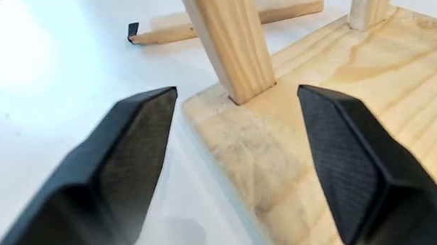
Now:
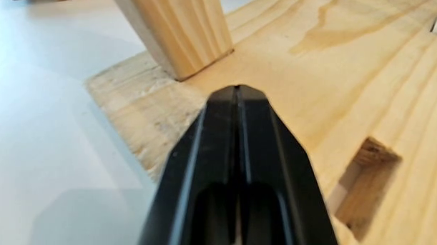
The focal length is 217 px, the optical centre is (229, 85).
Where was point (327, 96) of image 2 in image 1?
hidden
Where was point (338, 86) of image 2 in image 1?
hidden
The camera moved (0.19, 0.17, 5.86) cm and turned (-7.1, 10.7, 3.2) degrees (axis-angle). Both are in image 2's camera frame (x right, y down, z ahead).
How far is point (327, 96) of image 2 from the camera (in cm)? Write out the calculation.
Match in image 1: hidden, so can't triangulate
Estimated depth ≈ 10.7 cm
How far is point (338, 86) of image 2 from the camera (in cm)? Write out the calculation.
Match in image 1: hidden, so can't triangulate
Estimated depth ≈ 11.3 cm
